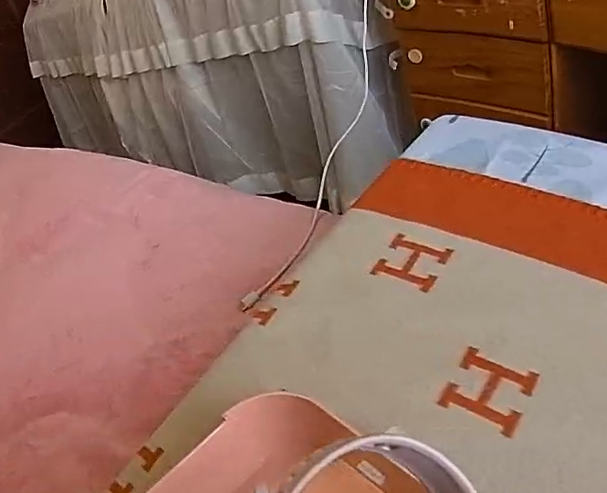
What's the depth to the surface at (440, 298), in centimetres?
~34.4 centimetres

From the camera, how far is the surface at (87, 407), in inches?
~21.1 inches

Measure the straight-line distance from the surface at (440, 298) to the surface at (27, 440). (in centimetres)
~45.4 centimetres

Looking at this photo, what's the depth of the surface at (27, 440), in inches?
~20.5 inches

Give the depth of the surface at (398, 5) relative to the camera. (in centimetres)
~105.4 centimetres

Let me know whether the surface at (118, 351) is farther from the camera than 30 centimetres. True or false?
true

